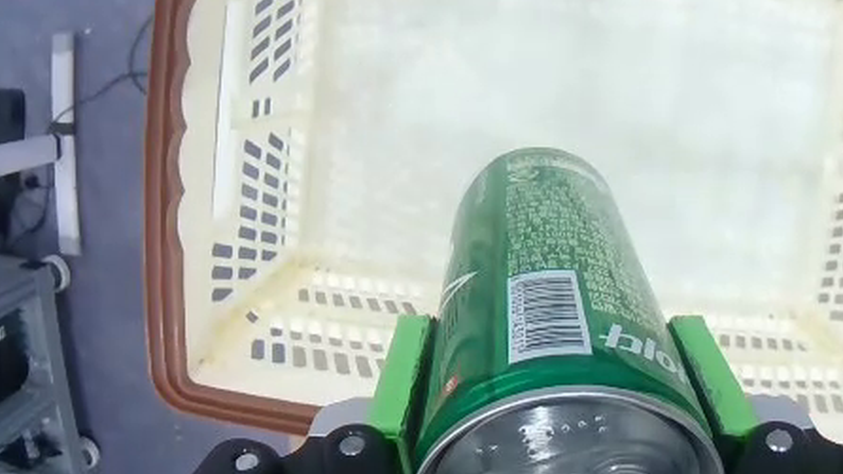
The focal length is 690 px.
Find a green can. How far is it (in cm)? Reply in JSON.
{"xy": [556, 325], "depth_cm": 11.1}
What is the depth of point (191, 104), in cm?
26.3
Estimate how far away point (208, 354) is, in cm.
29.8
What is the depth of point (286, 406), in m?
0.272
